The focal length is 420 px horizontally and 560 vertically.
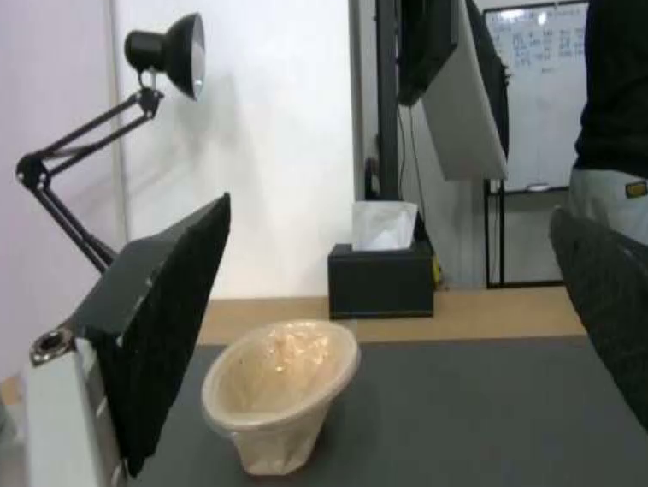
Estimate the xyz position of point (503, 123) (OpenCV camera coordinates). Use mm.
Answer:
(837, -416, 1869)

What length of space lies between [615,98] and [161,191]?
1198 millimetres

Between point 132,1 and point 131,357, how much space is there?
103.7 cm

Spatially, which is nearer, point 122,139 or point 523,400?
point 523,400

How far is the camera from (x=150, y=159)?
38.66 inches

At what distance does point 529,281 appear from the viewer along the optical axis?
9.283ft

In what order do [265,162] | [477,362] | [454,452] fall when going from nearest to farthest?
1. [454,452]
2. [477,362]
3. [265,162]

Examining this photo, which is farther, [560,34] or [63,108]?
[560,34]

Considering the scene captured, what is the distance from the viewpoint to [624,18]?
3.364 feet

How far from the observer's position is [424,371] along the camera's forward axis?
1.860 feet

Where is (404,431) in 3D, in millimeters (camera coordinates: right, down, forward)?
(88, 152, 449)

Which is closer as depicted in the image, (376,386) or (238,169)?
(376,386)

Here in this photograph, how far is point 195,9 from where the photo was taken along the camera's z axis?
36.72 inches

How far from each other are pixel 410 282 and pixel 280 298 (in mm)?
319

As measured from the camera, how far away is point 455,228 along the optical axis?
291.8 cm

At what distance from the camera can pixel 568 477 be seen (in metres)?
0.355

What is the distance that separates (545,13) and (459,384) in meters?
2.660

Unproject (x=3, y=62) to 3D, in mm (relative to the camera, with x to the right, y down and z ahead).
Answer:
(-717, -305, 980)

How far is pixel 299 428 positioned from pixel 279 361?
0.135 meters

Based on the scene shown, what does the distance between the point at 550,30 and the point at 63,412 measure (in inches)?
120.59

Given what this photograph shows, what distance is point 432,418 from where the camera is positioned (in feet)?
1.518

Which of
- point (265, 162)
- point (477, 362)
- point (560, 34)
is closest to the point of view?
point (477, 362)

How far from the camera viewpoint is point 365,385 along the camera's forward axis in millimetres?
550
